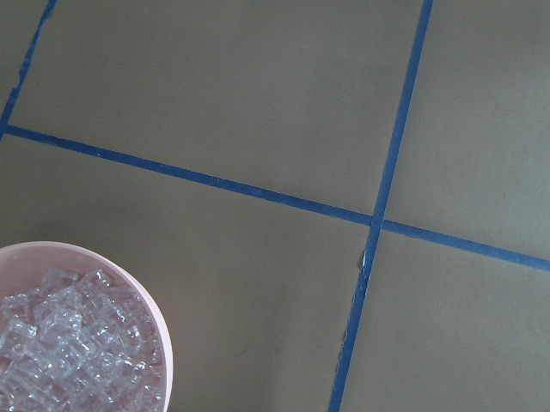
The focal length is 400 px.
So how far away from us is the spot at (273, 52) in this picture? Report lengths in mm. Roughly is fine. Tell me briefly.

Estimated at 421 millimeters.

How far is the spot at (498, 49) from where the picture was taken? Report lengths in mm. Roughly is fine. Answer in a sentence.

That's 412 millimeters.

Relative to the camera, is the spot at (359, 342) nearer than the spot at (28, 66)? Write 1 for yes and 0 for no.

1

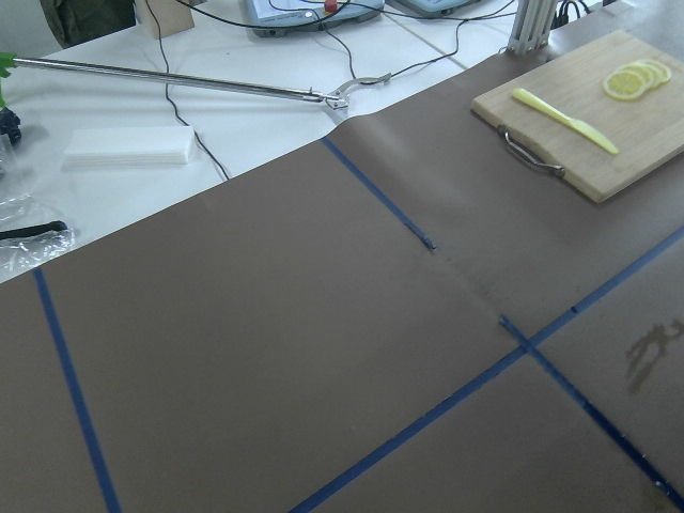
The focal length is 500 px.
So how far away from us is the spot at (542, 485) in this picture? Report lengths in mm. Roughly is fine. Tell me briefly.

Estimated at 431 millimeters.

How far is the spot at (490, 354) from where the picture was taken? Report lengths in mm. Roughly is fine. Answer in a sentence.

That's 506 millimeters.

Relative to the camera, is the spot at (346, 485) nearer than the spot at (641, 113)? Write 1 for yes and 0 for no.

1

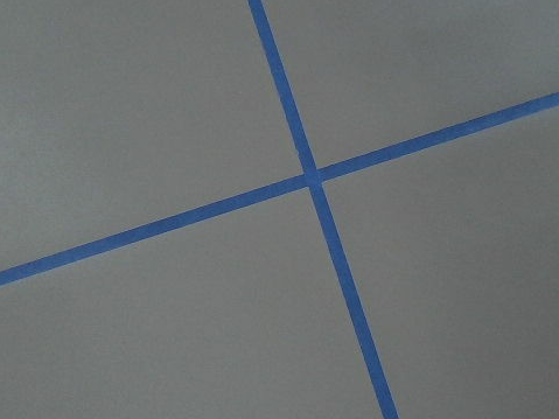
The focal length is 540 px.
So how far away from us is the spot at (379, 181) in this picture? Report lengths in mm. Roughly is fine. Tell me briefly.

Estimated at 393 millimeters.

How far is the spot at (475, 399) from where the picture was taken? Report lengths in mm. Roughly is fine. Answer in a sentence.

That's 363 millimeters.

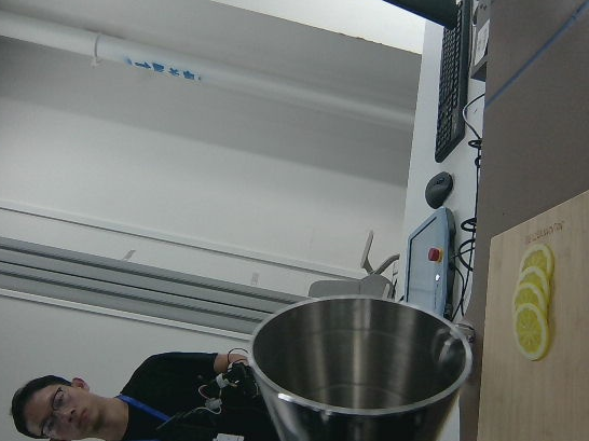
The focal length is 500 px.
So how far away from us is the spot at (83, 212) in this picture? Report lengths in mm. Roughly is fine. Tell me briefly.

Estimated at 2633 millimeters.

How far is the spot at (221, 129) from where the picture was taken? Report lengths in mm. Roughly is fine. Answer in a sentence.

That's 2859 millimeters.

